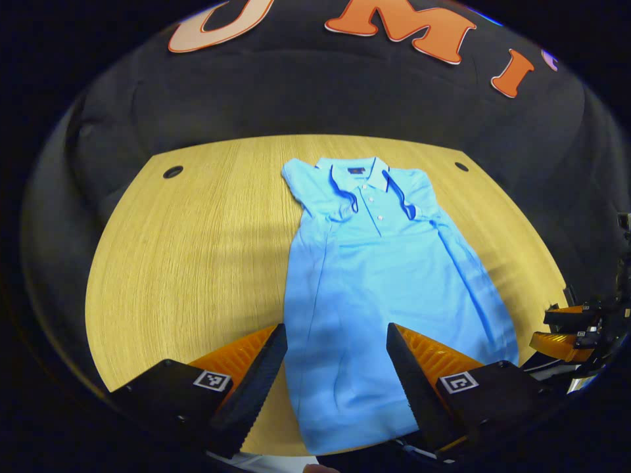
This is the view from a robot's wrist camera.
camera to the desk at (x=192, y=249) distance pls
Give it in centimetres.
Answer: 28.7
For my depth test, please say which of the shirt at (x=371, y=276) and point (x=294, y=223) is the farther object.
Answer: point (x=294, y=223)
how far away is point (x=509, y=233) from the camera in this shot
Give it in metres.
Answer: 0.357
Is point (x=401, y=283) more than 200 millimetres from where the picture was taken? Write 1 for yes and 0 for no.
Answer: 1
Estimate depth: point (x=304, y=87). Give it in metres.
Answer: 0.393
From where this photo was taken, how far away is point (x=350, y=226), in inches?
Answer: 13.1
